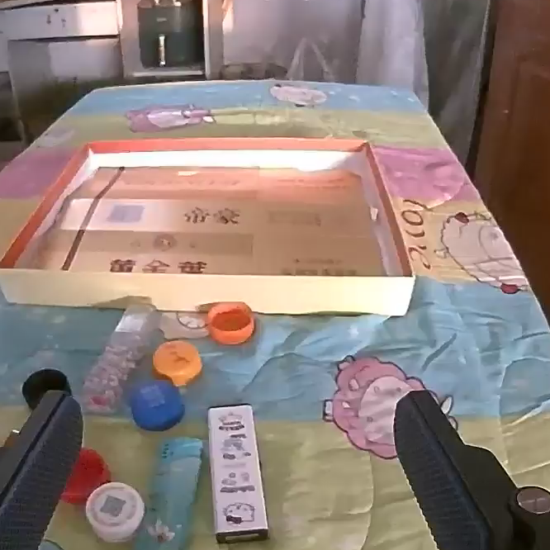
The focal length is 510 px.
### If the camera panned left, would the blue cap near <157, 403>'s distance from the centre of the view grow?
no

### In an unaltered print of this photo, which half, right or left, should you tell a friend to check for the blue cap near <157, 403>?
left

